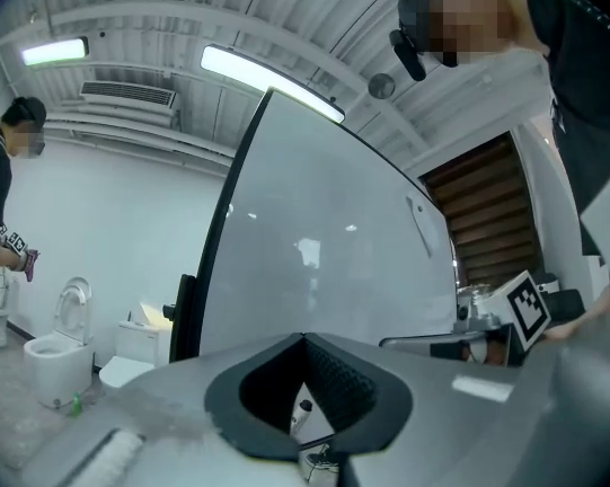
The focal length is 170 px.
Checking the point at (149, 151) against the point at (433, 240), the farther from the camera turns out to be the point at (149, 151).
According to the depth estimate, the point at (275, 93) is 16 inches from the camera.
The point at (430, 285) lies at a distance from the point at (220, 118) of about 93 inches.
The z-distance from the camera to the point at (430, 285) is 24 inches.
